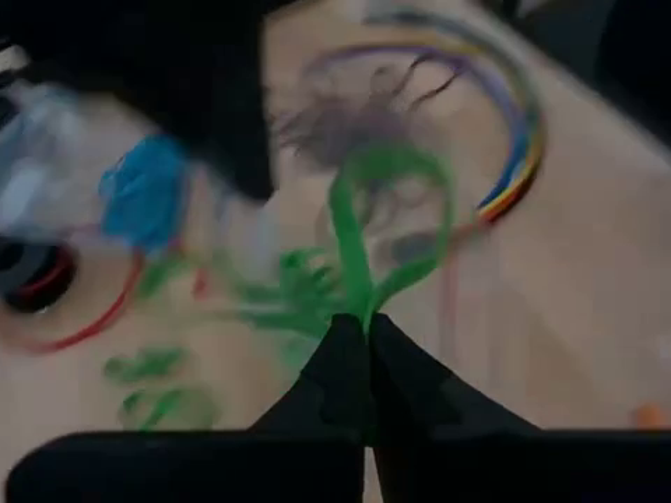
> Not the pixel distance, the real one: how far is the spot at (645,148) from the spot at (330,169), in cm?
24.2 centimeters
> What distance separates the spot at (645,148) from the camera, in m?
0.345 meters
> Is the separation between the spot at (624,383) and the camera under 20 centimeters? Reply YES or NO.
NO
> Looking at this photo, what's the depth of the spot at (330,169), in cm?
37.8 centimeters
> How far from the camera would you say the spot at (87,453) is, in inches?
1.4 inches
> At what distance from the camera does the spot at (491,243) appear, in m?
0.322 meters
